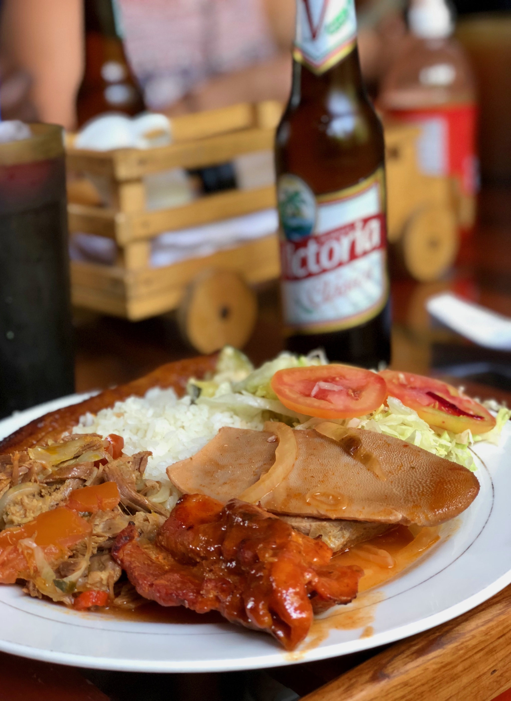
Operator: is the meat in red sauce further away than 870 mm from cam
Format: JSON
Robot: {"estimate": false}
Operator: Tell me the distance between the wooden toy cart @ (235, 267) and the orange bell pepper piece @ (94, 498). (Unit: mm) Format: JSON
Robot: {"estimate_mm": 426}
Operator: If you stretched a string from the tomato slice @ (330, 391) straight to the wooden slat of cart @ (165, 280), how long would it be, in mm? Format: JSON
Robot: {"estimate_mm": 302}
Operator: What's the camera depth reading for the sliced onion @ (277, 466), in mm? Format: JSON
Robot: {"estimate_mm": 518}
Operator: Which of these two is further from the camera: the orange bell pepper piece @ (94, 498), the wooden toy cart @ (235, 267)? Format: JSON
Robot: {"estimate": "wooden toy cart"}
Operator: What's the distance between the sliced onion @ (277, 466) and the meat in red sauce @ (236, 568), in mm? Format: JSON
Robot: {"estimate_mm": 62}
